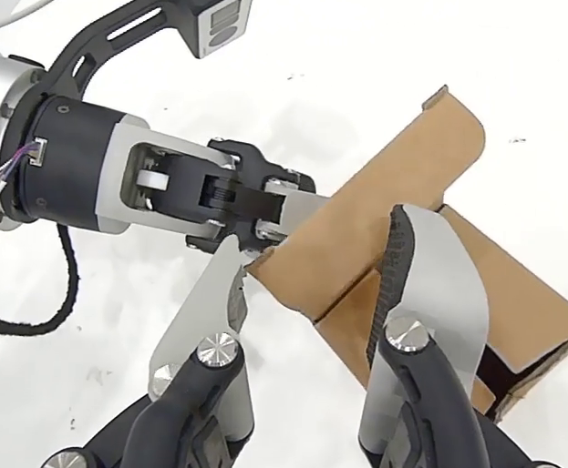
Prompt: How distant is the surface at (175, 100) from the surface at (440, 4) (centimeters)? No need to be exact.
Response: approximately 23 centimeters

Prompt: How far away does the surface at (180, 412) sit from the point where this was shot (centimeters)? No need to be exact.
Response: approximately 7 centimeters

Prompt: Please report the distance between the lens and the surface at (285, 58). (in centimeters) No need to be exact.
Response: approximately 36 centimeters

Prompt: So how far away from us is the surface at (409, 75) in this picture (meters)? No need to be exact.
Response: approximately 0.32 meters

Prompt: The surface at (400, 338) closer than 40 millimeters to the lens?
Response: no

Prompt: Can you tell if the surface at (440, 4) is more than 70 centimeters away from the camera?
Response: no

